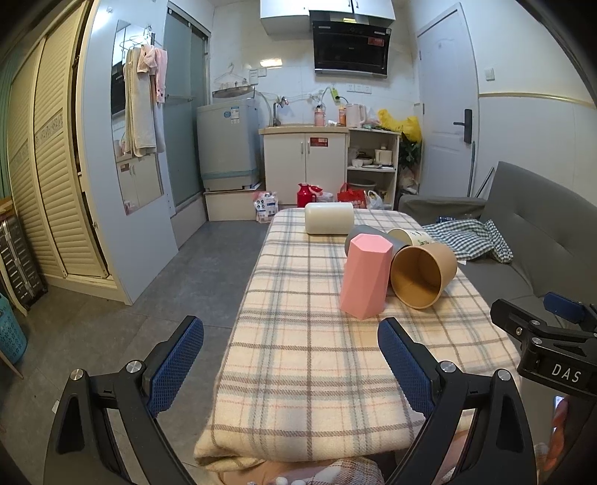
**What's your best estimate of how long the pink faceted cup is? Round it. Answer in a sentence.**
The true length of the pink faceted cup, not its pixel size, is 0.11m.

**How far apart, point to point, are the plaid-covered table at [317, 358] and the pink faceted cup at [365, 277]? Round it. Answer in a sentence.**
The pink faceted cup lies at a distance from the plaid-covered table of about 0.11m.

